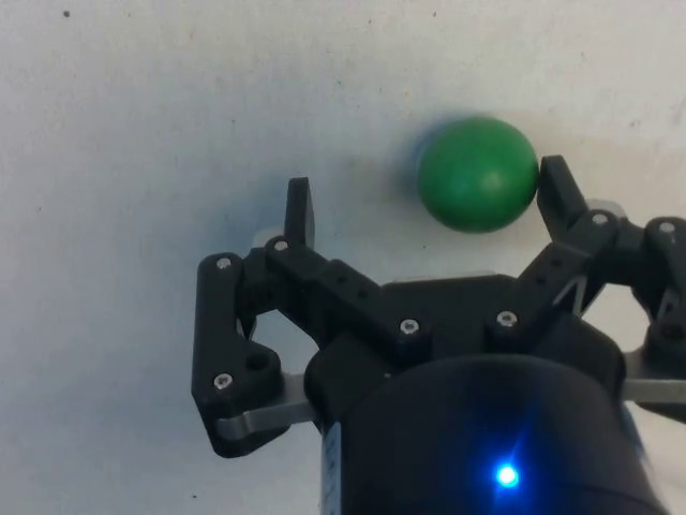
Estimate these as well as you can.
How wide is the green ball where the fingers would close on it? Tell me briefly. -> Around 42 mm across.
